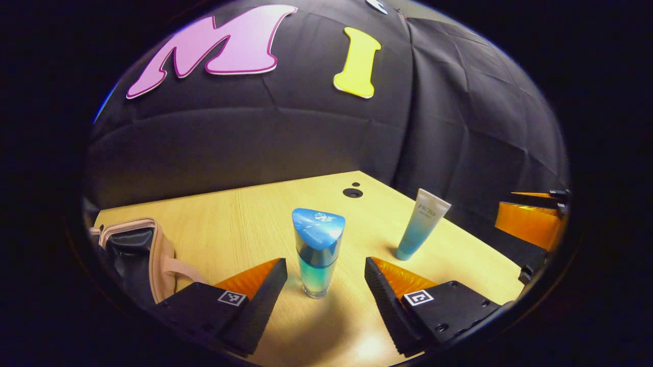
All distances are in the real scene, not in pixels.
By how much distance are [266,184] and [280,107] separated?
0.231 m

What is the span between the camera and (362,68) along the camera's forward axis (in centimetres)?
34.9

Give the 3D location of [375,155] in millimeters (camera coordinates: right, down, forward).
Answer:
(180, -130, 572)

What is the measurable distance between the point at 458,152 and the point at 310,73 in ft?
1.970

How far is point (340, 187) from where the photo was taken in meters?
0.464

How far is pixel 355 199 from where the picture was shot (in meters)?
0.412

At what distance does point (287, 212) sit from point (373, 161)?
15.68 inches

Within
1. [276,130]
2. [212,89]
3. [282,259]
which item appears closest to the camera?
[282,259]

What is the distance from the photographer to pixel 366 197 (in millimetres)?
427

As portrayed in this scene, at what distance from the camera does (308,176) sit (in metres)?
0.468

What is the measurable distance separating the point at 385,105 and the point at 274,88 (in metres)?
0.381

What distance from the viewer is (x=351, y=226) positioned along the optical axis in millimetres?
312

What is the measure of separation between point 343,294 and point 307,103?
1.402 ft

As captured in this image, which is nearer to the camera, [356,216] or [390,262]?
[390,262]

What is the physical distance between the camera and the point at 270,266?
4.55 inches

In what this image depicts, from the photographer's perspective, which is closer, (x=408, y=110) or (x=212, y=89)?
(x=212, y=89)

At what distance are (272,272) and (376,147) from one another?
0.552m

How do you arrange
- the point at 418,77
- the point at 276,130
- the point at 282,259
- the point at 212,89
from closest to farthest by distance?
the point at 282,259 → the point at 212,89 → the point at 276,130 → the point at 418,77

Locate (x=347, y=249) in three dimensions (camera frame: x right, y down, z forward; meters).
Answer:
(0.035, 0.121, 0.255)

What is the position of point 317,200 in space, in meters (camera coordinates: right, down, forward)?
(-0.022, 0.038, 0.389)

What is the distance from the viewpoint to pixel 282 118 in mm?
335

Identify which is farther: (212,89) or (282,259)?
(212,89)

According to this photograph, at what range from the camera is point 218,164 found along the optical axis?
12.49 inches
